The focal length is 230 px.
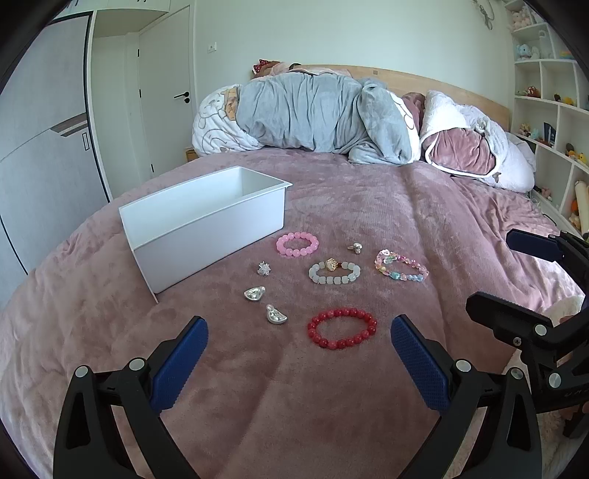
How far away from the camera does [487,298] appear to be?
84mm

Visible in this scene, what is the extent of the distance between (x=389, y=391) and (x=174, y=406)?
0.219 metres

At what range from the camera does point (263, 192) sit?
0.364 meters

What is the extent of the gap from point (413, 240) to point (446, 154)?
725 millimetres

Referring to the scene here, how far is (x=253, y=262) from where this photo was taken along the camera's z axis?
13.87 inches

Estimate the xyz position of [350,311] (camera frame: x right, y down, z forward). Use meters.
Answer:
(0.065, 0.069, 0.260)

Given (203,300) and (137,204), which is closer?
(203,300)

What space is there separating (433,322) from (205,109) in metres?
1.226

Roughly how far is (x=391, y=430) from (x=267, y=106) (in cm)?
112.7

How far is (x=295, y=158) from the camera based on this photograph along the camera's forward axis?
2.951 feet

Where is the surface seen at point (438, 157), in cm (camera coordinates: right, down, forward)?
(62.6, -42.9, 78.8)

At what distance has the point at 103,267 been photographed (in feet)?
1.079

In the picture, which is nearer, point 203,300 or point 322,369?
point 322,369

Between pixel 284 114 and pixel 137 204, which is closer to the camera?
pixel 137 204

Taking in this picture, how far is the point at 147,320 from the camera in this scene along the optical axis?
10.04 inches

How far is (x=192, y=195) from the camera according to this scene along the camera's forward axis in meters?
0.434

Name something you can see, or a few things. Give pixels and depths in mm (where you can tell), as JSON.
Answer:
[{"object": "pink bedspread", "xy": [368, 206], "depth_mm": 480}, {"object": "white bead bracelet", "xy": [334, 273]}, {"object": "small sparkly ornament", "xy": [264, 269], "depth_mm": 331}, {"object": "pink bead bracelet", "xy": [297, 244]}, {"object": "white bin", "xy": [206, 217], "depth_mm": 307}, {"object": "multicoloured bracelet", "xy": [400, 266]}]

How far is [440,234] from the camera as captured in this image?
369mm
